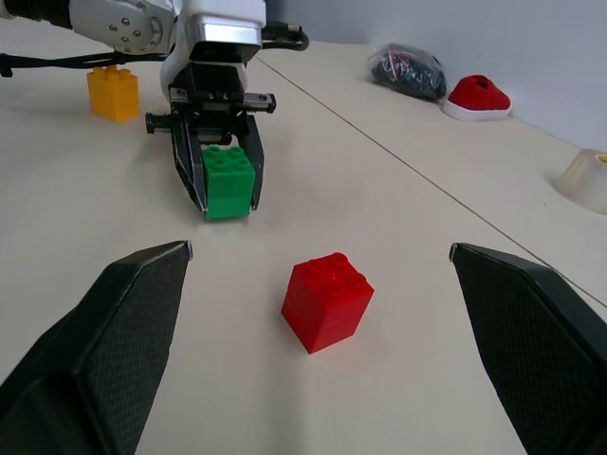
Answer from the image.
1. Please work out how wide the yellow-orange cube is.
0.042 metres
2. Tell me how far into the scene the yellow-orange cube sits, measured from the camera.
0.324 metres
